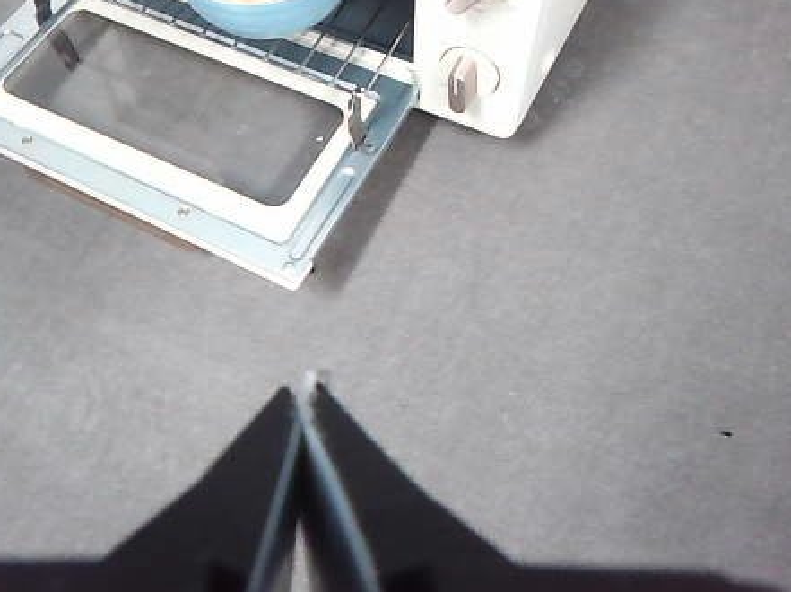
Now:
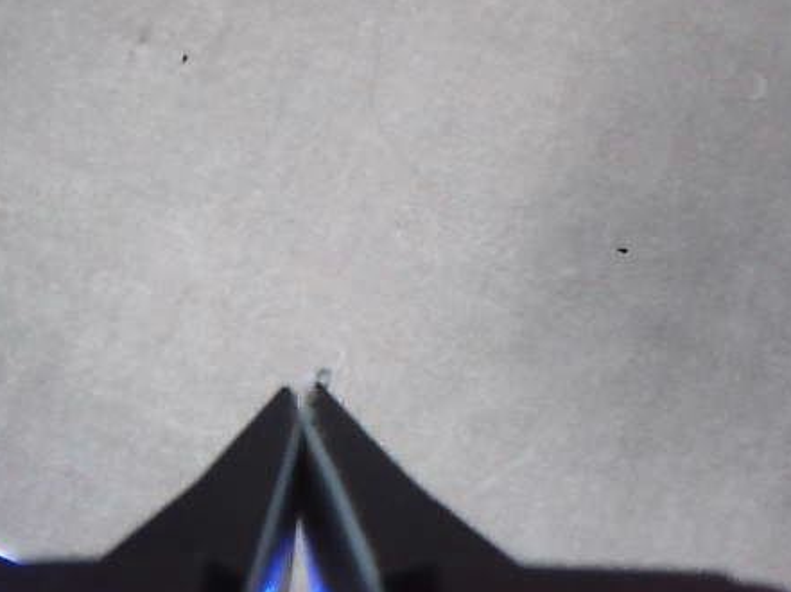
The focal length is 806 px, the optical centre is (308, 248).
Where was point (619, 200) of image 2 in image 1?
[717, 385]
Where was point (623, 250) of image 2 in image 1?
[727, 433]
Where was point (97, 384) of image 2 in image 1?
hidden
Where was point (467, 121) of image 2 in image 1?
[562, 316]
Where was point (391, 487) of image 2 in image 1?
on the gripper
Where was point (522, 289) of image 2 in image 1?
[630, 471]
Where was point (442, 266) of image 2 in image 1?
[549, 448]
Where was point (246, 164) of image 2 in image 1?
[365, 356]
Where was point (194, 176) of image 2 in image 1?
[320, 368]
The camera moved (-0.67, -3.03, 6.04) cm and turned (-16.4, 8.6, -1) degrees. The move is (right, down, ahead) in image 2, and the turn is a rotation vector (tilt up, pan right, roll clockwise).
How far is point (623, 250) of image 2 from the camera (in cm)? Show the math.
Match in image 1: (727, 433)
Lens distortion: small
Corrected for the turn = (727, 433) rotated by (16.4, -8.6, 1) degrees = (574, 200)
Parallax in y = 200 − 250 = -50 px
Pixels from centre = 200 − 248 = -48 px
Depth = (focal length × move down − pixels from centre × move ahead) ÷ parallax = (806 × (-3.03) − (-48) × 6.04) ÷ (-50) = (-2442.18 − (-289.92)) ÷ (-50) = -2152.26 ÷ (-50) = 43.0 cm
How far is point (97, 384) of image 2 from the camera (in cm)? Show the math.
Match in image 1: hidden, so can't triangulate
Depth ≈ 39.1 cm
